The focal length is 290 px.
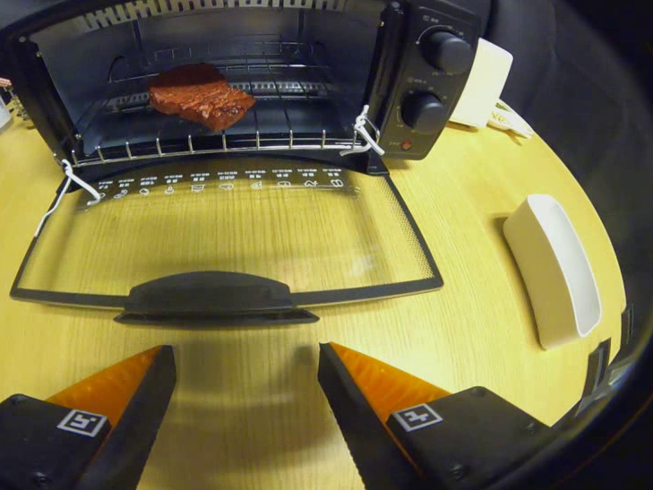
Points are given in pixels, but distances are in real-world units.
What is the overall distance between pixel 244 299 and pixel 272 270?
0.148ft

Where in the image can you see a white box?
(485,83)

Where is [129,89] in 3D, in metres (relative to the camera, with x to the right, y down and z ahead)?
(-0.185, -0.184, 0.205)

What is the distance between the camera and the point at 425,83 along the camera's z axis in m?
0.179

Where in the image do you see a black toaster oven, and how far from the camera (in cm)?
(432, 69), 16.6 cm

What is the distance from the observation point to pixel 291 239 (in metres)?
0.209

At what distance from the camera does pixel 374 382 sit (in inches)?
4.36

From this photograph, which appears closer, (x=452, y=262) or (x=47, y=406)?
(x=47, y=406)

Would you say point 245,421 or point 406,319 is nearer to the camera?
point 245,421

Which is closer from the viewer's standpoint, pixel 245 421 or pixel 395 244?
pixel 245 421

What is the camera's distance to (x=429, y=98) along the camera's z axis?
0.617ft

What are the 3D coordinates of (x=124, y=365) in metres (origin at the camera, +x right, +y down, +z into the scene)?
(-0.088, 0.068, 0.101)

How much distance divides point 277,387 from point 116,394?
96 millimetres

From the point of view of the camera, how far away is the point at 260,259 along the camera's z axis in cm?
19.6

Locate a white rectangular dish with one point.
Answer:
[556,268]

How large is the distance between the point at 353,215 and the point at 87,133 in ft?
0.797

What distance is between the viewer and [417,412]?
78mm

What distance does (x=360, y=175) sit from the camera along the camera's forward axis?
26.0 cm

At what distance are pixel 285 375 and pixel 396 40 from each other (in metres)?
0.254

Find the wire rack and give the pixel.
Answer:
[216,137]

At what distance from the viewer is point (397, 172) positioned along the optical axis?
0.896 feet
